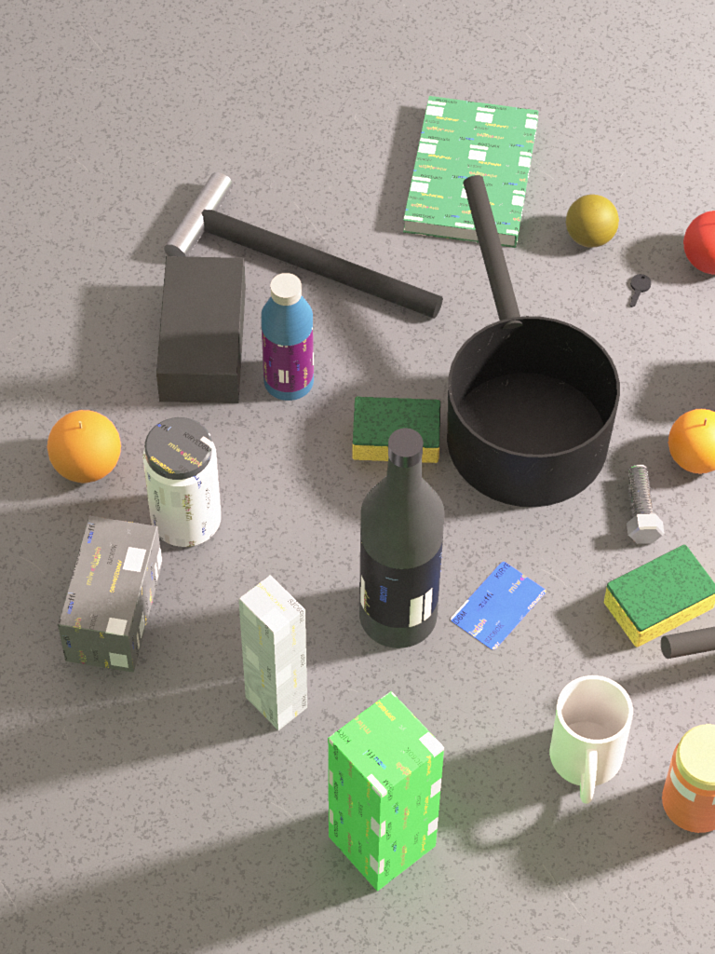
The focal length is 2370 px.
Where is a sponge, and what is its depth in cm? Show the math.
Position in the image: (390, 418)
Endpoints: (353, 428), (439, 431)
Apparent size = √((439 - 353)² + (431 - 428)²) = 86 px
Physical size ≈ 8.7 cm
Depth = focal length × physical size / apparent size = 2370 × 8.7 / 86 = 239.8 cm
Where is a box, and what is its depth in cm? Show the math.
Position in the image: (110, 593)
Endpoints: (91, 664), (128, 522)
Apparent size = √((128 - 91)² + (664 - 522)²) = 147 px
Physical size ≈ 14.0 cm
Depth = focal length × physical size / apparent size = 2370 × 14.0 / 147 = 225.7 cm
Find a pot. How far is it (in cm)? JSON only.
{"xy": [527, 393], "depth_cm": 243.9}
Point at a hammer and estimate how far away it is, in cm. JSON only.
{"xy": [289, 251], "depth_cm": 251.3}
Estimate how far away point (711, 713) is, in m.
2.245
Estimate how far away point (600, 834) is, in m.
2.177
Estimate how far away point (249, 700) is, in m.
2.247
